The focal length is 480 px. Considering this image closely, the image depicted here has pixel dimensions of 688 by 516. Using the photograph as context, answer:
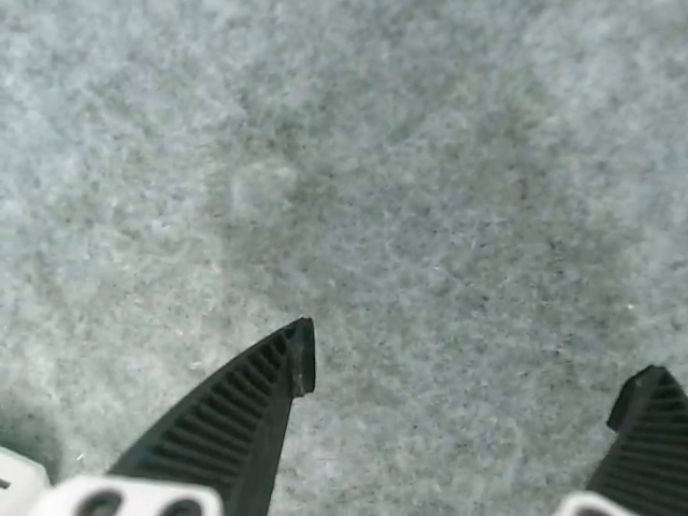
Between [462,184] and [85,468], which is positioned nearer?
[462,184]

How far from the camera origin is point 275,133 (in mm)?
121

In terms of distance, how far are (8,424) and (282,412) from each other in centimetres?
10.2

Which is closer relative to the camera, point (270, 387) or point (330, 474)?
point (270, 387)

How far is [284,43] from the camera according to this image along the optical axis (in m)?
0.117

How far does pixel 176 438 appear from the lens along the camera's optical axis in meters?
0.083

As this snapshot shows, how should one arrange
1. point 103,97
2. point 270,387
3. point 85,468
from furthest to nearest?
point 85,468
point 103,97
point 270,387

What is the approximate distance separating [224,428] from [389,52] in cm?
9.0

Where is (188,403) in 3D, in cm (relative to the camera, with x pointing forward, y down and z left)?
(8.9, 2.7, 3.0)

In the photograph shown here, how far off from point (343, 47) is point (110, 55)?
0.059 meters

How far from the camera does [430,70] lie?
0.114 meters

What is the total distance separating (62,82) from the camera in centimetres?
12.3

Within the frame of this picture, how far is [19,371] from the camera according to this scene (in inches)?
5.61

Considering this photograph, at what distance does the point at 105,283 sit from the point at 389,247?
79mm

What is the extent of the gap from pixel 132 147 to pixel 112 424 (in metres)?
0.080

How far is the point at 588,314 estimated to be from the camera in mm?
121

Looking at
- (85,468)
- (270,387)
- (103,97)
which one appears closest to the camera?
(270,387)

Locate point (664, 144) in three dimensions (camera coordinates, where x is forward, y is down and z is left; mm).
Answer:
(111, -26, -71)

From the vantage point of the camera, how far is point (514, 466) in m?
0.130

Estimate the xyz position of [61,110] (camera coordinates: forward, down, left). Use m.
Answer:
(0.125, -0.038, 0.075)

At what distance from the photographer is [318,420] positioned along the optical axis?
0.134m

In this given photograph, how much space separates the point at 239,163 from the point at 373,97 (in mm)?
38

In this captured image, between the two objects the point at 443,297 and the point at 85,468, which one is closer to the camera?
the point at 443,297
